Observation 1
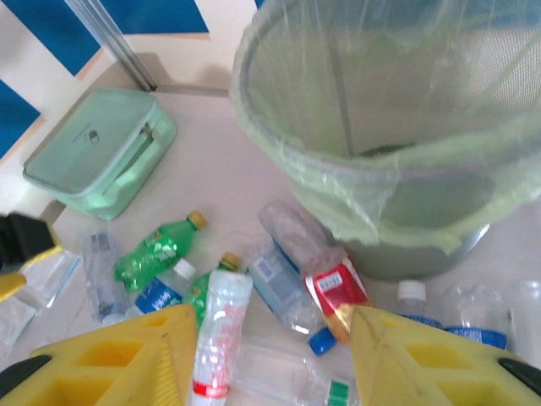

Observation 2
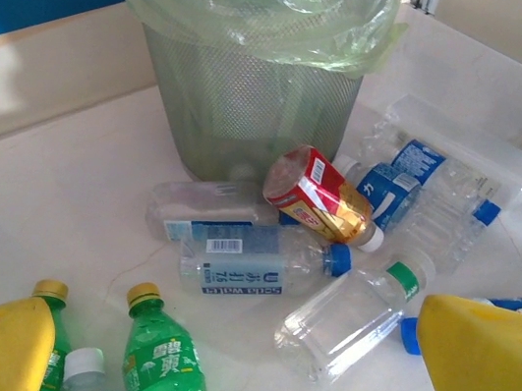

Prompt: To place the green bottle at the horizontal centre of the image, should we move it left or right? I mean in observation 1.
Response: Right.

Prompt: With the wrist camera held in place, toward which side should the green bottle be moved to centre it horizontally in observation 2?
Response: Right.

